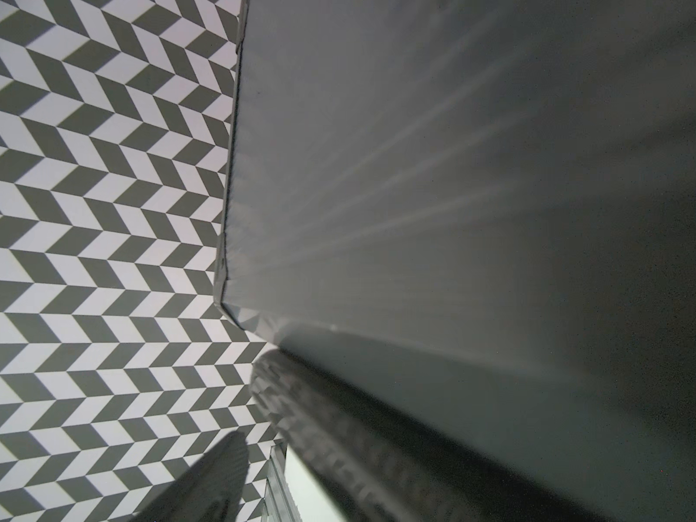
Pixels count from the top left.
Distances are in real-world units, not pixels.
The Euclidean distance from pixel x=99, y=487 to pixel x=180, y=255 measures 30.6 centimetres.
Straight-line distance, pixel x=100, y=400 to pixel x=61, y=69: 37.2 centimetres.
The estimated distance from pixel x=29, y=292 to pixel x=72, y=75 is 23.4 centimetres.
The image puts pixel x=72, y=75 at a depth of 34.4 centimetres.
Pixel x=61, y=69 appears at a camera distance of 33.9 centimetres.
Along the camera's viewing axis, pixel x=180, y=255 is 41.4 centimetres out.
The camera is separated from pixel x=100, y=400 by 38.4 centimetres.
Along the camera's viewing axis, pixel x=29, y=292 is 33.7 centimetres out.
